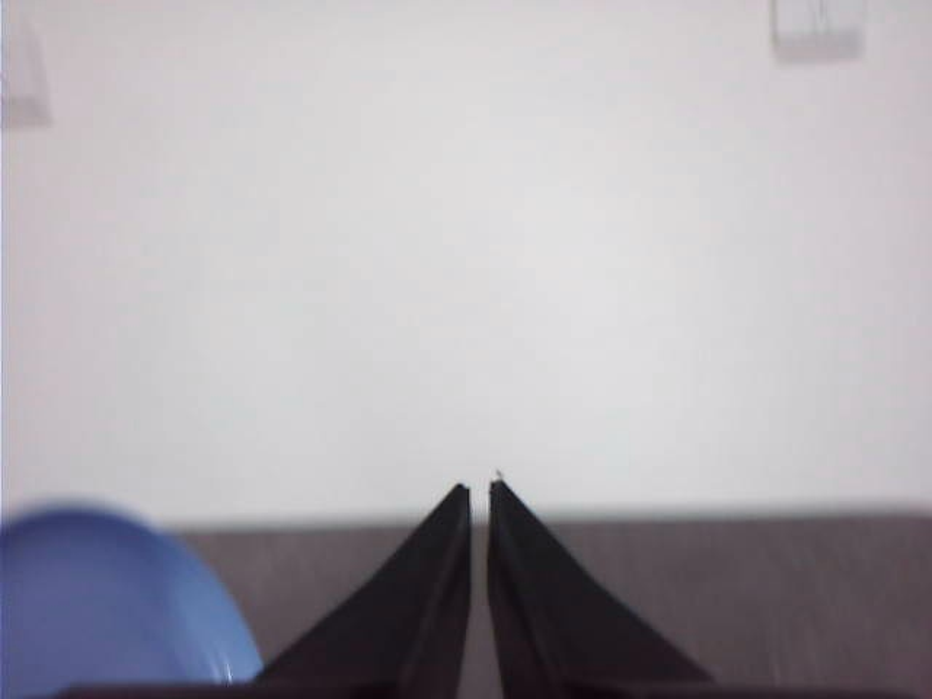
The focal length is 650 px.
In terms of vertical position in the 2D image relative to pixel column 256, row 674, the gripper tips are further up.
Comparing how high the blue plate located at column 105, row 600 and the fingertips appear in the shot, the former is lower.
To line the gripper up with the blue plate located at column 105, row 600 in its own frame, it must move 18 centimetres down.
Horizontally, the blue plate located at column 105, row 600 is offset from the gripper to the left.
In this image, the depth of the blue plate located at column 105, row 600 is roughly 34 centimetres.
